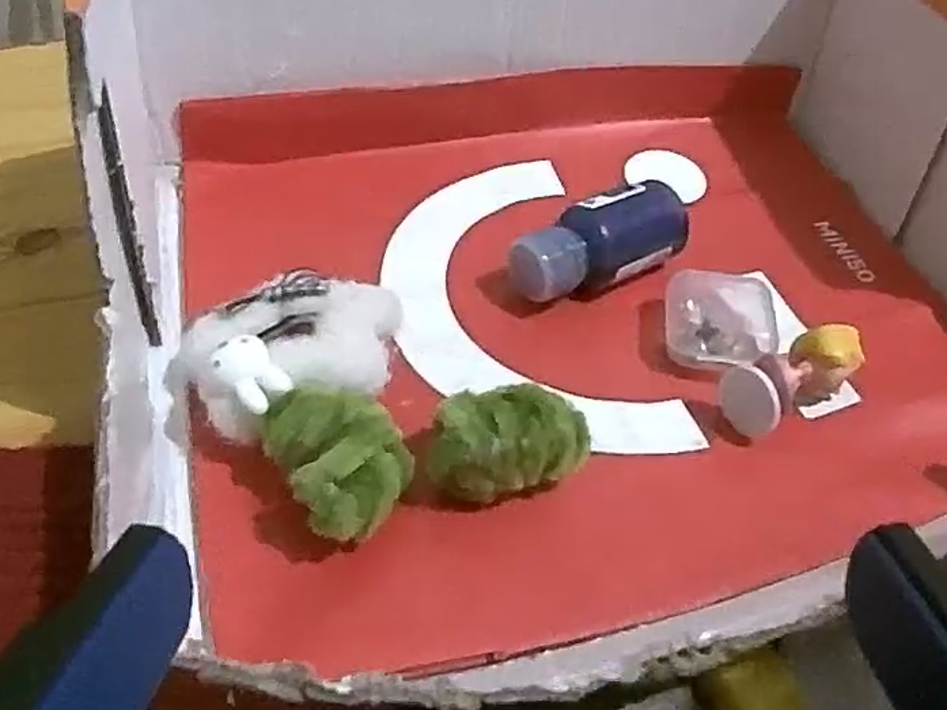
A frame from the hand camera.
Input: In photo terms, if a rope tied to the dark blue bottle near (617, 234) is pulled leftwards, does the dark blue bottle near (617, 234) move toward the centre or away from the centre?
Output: toward the centre
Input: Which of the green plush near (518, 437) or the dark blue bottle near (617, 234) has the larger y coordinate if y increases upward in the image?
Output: the dark blue bottle
